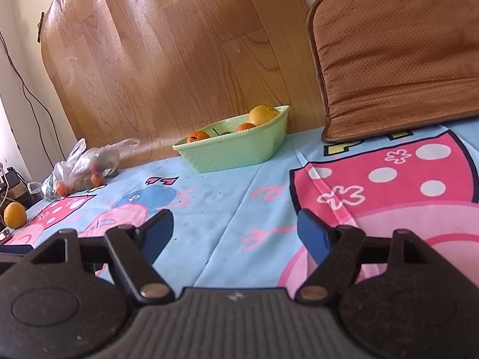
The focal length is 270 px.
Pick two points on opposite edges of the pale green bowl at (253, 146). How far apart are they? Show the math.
Real size ≈ 16.5 cm
Opposite edges: (181, 155), (285, 130)
Size in pixels = √((285 - 181)² + (155 - 130)²) = 107 px
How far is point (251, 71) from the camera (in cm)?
50.7
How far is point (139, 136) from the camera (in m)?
0.67
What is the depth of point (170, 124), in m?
0.62
